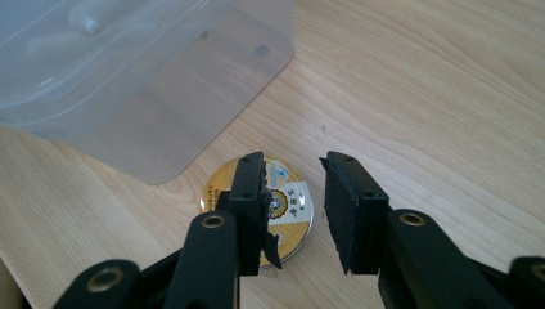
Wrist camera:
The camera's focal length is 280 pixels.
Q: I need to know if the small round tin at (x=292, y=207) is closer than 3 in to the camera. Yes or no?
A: no
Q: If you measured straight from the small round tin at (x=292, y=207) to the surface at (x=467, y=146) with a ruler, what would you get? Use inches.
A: roughly 5.2 in
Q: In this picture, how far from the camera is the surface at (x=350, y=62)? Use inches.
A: roughly 9.1 in
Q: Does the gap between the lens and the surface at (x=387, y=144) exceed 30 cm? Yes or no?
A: no
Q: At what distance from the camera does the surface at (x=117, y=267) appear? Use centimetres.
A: roughly 5.8 cm
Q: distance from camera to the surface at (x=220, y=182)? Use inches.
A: roughly 7.0 in
